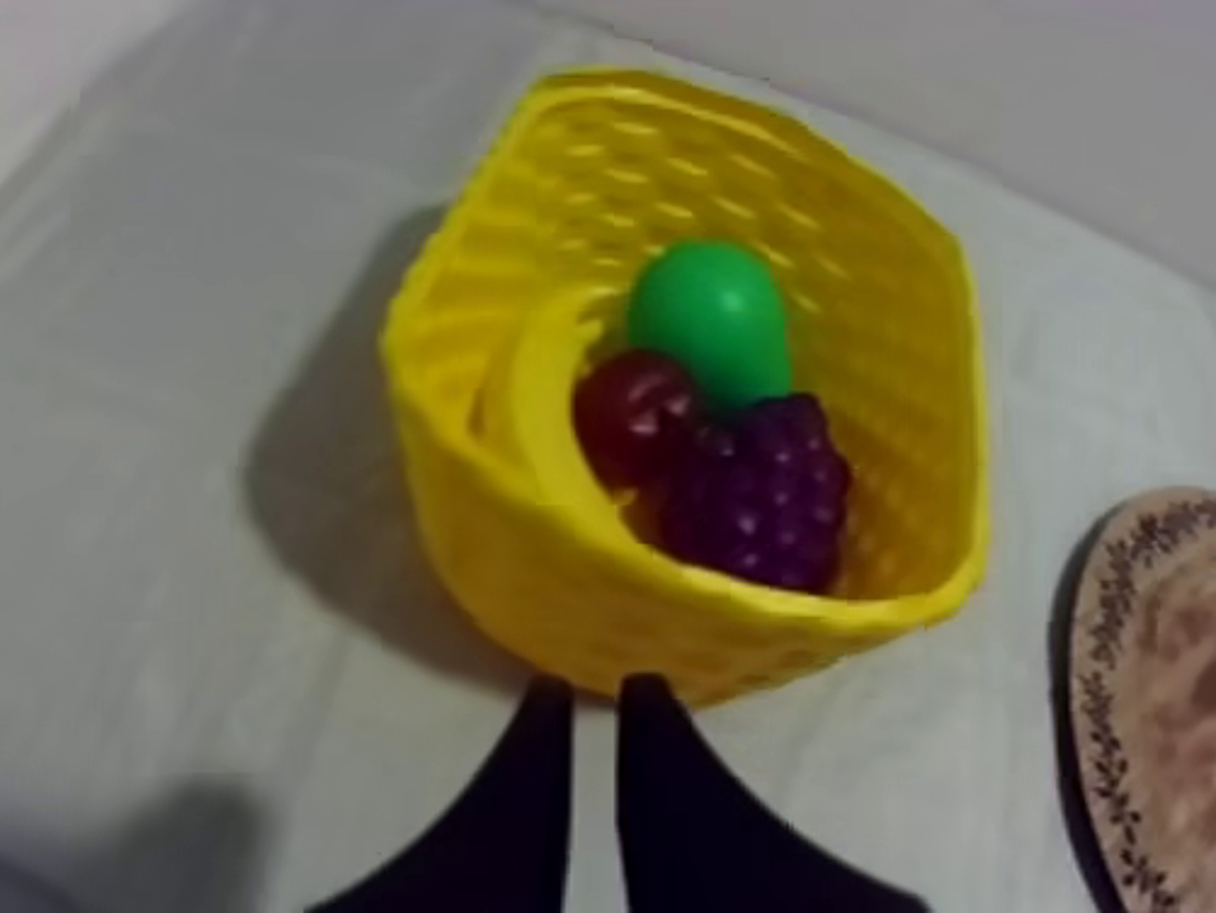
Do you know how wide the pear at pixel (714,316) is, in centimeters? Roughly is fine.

7

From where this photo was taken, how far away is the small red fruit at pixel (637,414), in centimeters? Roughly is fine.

34

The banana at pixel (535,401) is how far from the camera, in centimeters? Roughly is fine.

35

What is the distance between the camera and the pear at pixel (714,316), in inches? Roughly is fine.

14

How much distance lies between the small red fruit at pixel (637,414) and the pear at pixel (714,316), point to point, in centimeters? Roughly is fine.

5

